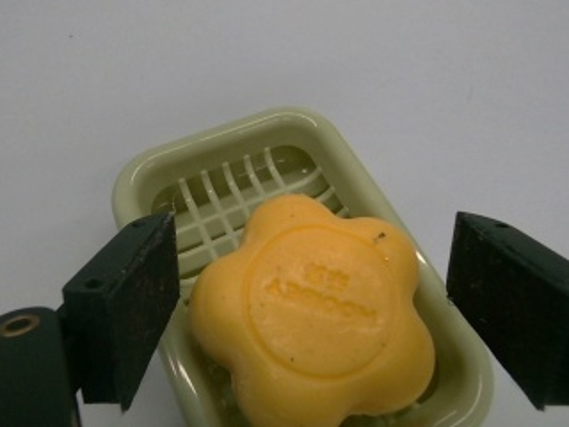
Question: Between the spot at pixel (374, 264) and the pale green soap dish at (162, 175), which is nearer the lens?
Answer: The spot at pixel (374, 264).

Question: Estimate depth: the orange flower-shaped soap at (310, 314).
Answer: About 92 millimeters.

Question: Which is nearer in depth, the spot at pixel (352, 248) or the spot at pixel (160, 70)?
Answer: The spot at pixel (352, 248).

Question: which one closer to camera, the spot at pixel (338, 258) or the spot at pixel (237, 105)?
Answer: The spot at pixel (338, 258).

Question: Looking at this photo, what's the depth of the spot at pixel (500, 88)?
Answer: About 208 millimeters.

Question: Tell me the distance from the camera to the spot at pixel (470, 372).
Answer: About 109 millimeters.

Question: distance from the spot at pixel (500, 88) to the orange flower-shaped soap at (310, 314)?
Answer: About 183 millimeters.

